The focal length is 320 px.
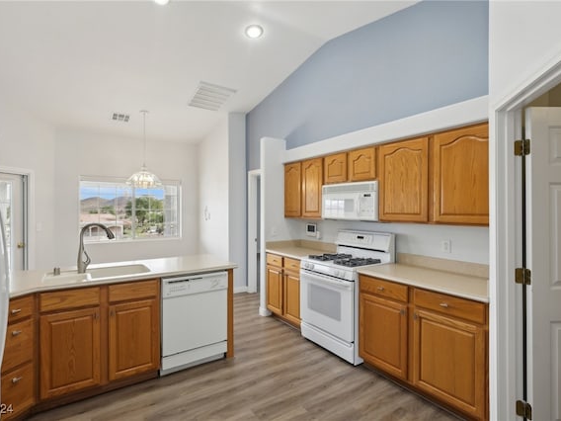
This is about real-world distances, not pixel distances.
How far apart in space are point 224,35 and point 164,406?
358 cm

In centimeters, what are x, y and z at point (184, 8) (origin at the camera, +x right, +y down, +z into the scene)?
(-93, -195, 304)

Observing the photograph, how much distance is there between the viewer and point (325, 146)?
3.67 m

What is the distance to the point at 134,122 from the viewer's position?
5.32 meters

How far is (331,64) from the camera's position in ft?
13.2

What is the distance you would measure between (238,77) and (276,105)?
786 mm

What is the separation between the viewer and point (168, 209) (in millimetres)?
6551

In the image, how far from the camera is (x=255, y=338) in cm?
354

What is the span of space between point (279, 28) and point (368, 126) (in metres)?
1.51

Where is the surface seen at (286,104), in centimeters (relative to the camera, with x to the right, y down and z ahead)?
(9, -159, 475)

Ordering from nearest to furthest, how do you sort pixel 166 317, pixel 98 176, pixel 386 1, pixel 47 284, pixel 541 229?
pixel 541 229 < pixel 47 284 < pixel 166 317 < pixel 386 1 < pixel 98 176

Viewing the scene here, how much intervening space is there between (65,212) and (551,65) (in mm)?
6310

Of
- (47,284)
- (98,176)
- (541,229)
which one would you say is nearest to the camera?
(541,229)

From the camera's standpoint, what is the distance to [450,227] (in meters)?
2.81

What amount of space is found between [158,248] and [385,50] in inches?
206

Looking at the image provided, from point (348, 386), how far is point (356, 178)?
1.93 metres

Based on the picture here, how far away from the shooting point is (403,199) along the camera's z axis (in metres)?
2.86

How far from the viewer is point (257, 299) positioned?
196 inches

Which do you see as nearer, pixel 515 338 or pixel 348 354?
pixel 515 338

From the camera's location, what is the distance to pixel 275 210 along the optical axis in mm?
4367

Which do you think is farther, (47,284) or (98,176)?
(98,176)

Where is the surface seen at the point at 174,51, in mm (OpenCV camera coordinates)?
(-1211, -1805, 3587)

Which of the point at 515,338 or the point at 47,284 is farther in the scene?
the point at 47,284
